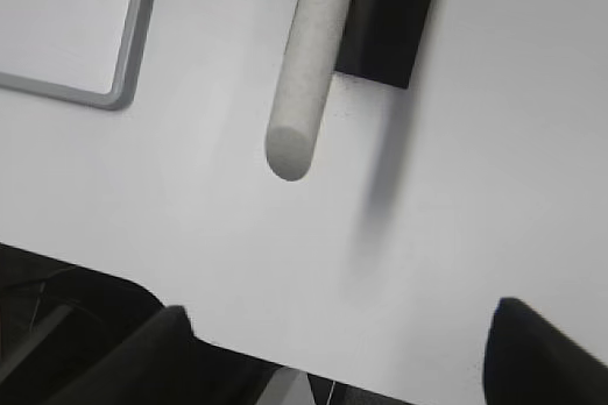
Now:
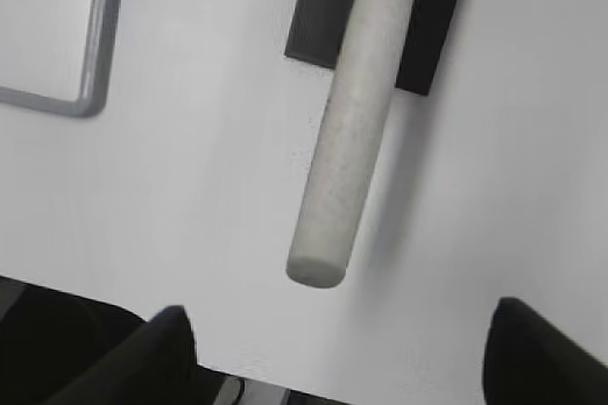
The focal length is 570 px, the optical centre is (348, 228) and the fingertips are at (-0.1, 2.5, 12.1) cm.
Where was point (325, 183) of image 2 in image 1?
[294, 63]
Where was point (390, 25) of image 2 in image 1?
out of view
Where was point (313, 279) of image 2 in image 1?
[287, 163]
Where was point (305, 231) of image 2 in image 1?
[279, 106]
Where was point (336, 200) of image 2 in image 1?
[303, 78]
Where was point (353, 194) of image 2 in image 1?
[316, 72]
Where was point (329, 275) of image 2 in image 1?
[298, 151]
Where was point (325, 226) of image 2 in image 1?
[294, 98]
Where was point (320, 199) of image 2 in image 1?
[290, 77]
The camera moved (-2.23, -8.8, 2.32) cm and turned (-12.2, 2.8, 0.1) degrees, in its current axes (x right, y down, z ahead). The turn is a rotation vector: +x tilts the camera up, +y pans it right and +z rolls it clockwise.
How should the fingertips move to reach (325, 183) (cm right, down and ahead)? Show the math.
Same point in image 1: (294, 63)
Lens distortion: small
With the camera's turn undone = (294, 63) rotated by (12.2, -2.8, -0.1) degrees = (259, -81)
Disparity in y = -81 - 183 = -264 px
Pixels from centre = -81 - 228 = -309 px
Depth = (focal length * move down - pixels from centre * move ahead) / disparity = (570 * (-8.8) - (-309) * 2.32) / (-264) = (-5016 - (-716.88)) / (-264) = -4299.12 / (-264) = 16.3 cm
Right of the camera = (x - centre x) * depth / focal length = (325 - 348) * 16.3 / 570 = -0.7 cm
Down from the camera = (y - centre y) * depth / focal length = (183 - 228) * 16.3 / 570 = -1.3 cm
From the fingertips = (right, down, depth) - fingertips = (-0.7, -1.3, 16.3) - (-0.1, 2.5, 12.1) = (-0.6, -3.8, 4.2) cm
Between the fingers? no
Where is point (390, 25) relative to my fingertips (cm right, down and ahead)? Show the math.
Same point in image 1: out of view, so can't triangulate
Depth: about 16.2 cm
Right of the camera = (x - centre x) * depth / focal length = (390 - 348) * 16.2 / 570 = 1.2 cm
Down from the camera = (y - centre y) * depth / focal length = (25 - 228) * 16.2 / 570 = -5.8 cm
From the fingertips = (right, down, depth) - fingertips = (1.2, -5.8, 16.2) - (-0.1, 2.5, 12.1) = (1.3, -8.3, 4.1) cm
Between the fingers? no
